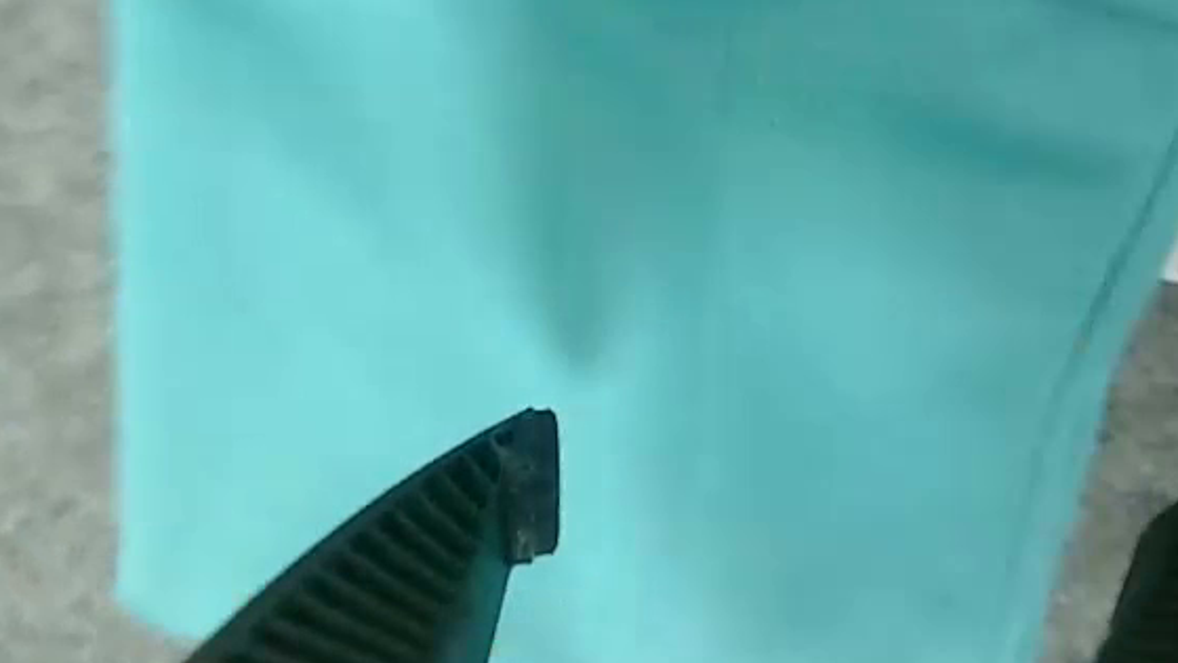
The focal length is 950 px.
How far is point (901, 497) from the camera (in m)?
0.151
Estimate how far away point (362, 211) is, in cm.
14.7
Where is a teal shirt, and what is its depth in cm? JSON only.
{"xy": [665, 161], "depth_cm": 14.1}
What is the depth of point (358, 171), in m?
0.145
